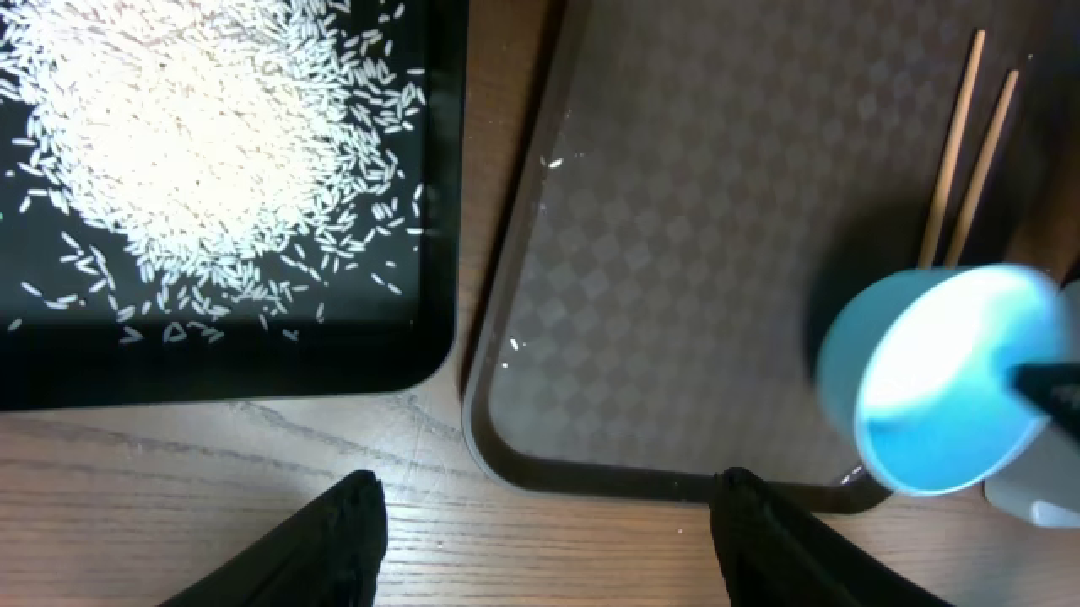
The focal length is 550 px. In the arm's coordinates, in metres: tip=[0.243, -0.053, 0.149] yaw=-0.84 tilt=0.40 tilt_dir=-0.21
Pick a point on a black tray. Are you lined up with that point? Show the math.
Black tray: at (377, 351)
Where the gripper would land: (429, 307)
Gap right in the image ≈ -0.022 m
Gap up in the image ≈ -0.019 m
Image right, in the arm's axes = (cos(yaw), sin(yaw)) = (cos(-0.84), sin(-0.84)) = (0.667, -0.745)
Image up, in the arm's axes = (-sin(yaw), cos(yaw)) = (0.745, 0.667)
Move = gap right × image right + gap up × image up = -0.022 × (0.667, -0.745) + (-0.019) × (0.745, 0.667) = (-0.029, 0.004) m
New position = tip + move = (0.243, -0.053) + (-0.029, 0.004) = (0.214, -0.049) m
Distance to move = √((-0.029)² + 0.004²) = 0.029 m
Lined up (within 0.02 m)? 0.029 ≥ 0.02, so no
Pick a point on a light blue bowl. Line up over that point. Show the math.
Light blue bowl: at (928, 339)
Where the gripper would land: (429, 307)
Gap right in the image ≈ 0.274 m
Gap up in the image ≈ -0.033 m
Image right, in the arm's axes = (cos(yaw), sin(yaw)) = (cos(-0.84), sin(-0.84)) = (0.667, -0.745)
Image up, in the arm's axes = (-sin(yaw), cos(yaw)) = (0.745, 0.667)
Move = gap right × image right + gap up × image up = 0.274 × (0.667, -0.745) + (-0.033) × (0.745, 0.667) = (0.158, -0.226) m
New position = tip + move = (0.243, -0.053) + (0.158, -0.226) = (0.401, -0.279) m
Distance to move = √(0.158² + (-0.226)²) = 0.276 m
Lined up before the move (within 0.02 m)? 0.276 ≥ 0.02, so no
